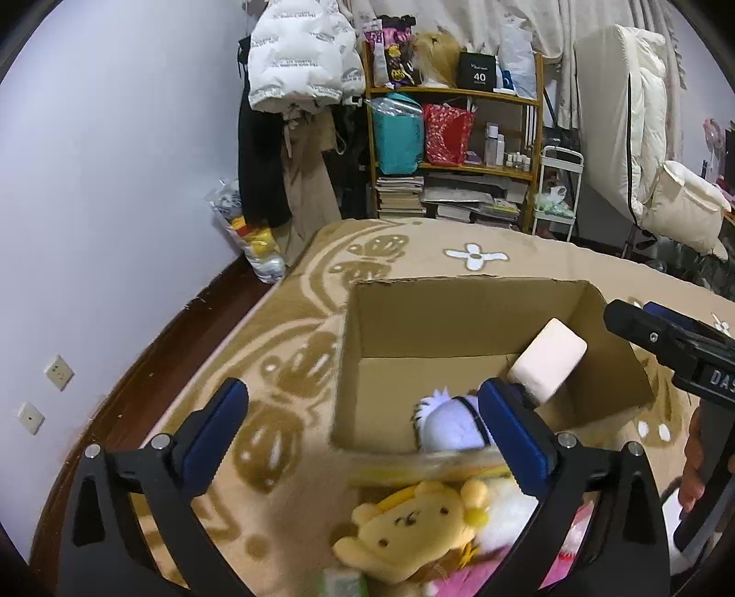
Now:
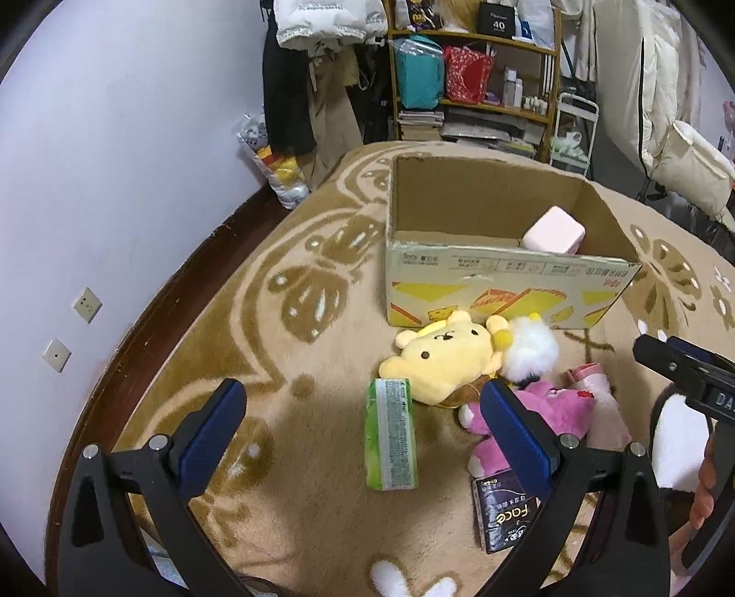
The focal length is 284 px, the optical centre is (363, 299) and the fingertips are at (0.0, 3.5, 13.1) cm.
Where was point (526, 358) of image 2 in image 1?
[504, 530]
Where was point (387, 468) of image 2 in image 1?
out of view
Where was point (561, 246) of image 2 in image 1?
[560, 377]
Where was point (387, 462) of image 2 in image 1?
out of view
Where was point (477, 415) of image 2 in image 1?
[440, 591]
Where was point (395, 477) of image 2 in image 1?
out of view
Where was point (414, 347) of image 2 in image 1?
[371, 531]
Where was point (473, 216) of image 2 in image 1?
[453, 340]
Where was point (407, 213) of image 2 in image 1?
[372, 343]
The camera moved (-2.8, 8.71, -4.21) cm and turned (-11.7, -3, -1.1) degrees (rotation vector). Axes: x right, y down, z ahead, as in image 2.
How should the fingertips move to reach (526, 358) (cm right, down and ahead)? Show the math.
In image 1: (504, 530)
Lens distortion: too large to triangulate
Estimated depth ≈ 19.3 cm
Right of the camera ≈ 12.8 cm
Down from the camera ≈ 4.6 cm
From the fingertips = (right, down, depth) - fingertips = (12.8, 4.6, 19.3) - (0.0, 3.5, 13.1) = (12.8, 1.1, 6.2) cm
Between the fingers? no
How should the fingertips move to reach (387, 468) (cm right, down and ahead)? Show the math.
In image 1: out of view, so can't triangulate
Estimated depth ≈ 14.5 cm
Right of the camera ≈ 1.4 cm
Down from the camera ≈ 9.9 cm
From the fingertips = (right, down, depth) - fingertips = (1.4, 9.9, 14.5) - (0.0, 3.5, 13.1) = (1.4, 6.4, 1.4) cm
Between the fingers? no
